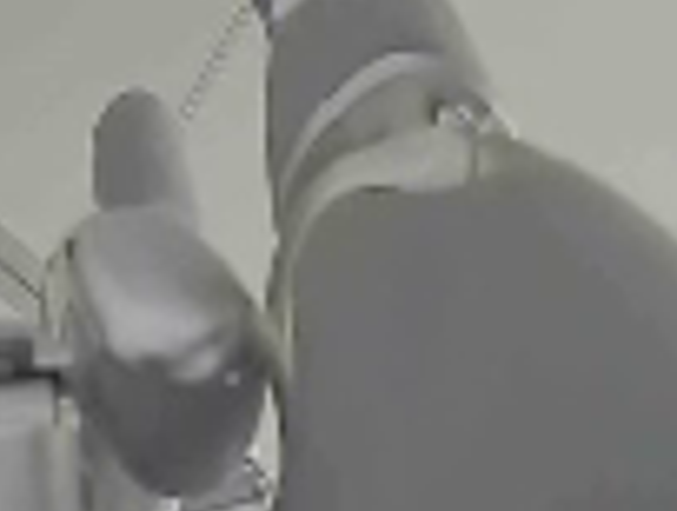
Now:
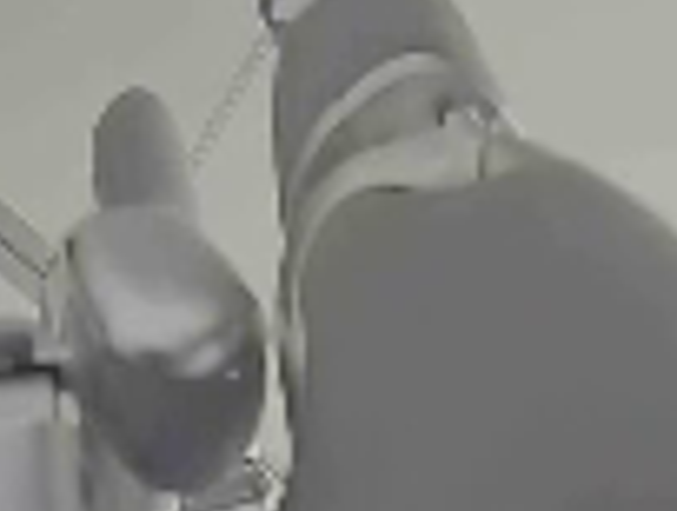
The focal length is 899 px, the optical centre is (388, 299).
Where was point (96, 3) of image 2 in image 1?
out of view
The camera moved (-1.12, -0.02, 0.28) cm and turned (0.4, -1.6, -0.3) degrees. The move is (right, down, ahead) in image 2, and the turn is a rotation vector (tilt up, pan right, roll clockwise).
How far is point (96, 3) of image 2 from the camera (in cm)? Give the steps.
Same point in image 1: out of view, so can't triangulate
Depth ≈ 92.4 cm
